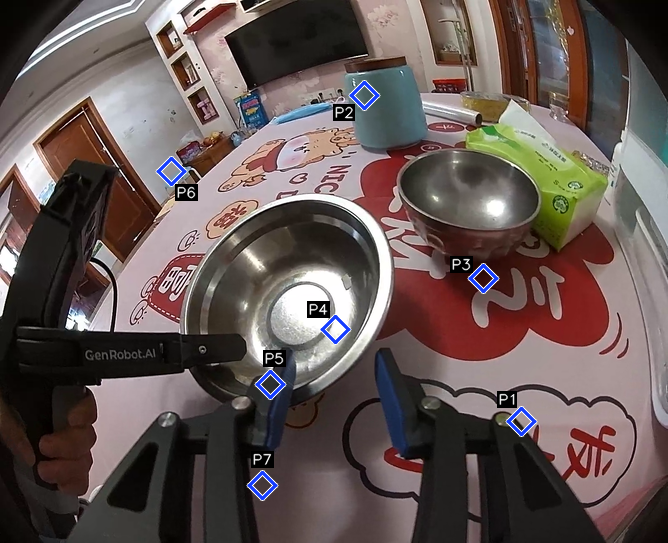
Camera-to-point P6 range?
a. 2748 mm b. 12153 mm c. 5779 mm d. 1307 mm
a.

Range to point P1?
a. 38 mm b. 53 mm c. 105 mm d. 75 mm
c.

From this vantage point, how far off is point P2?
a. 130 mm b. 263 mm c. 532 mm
b.

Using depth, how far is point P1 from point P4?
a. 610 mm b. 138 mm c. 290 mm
b.

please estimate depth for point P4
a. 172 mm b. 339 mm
a.

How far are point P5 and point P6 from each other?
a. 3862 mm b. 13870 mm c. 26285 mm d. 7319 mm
a.

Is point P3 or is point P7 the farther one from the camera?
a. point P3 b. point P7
a.

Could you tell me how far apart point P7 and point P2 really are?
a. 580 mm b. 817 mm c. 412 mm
c.

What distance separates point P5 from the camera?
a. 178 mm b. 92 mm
b.

